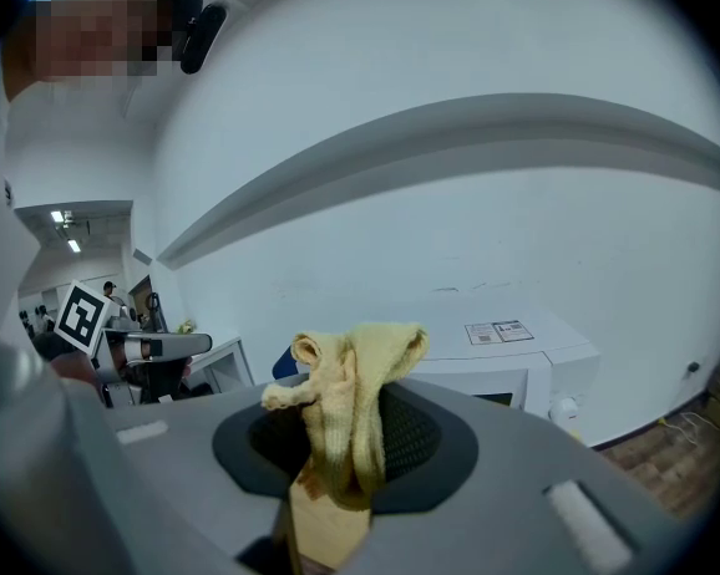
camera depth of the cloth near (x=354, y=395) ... 79 millimeters
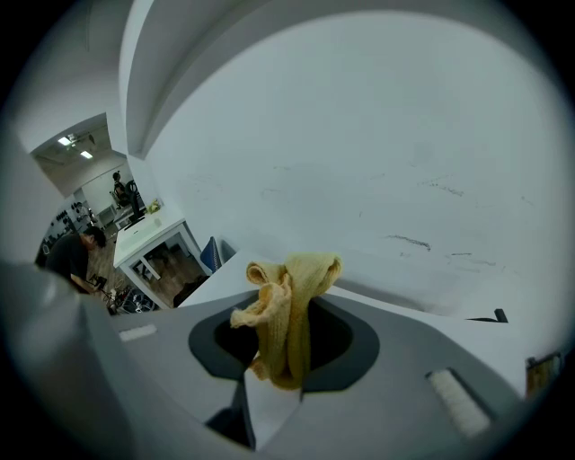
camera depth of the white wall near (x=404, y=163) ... 136 millimeters
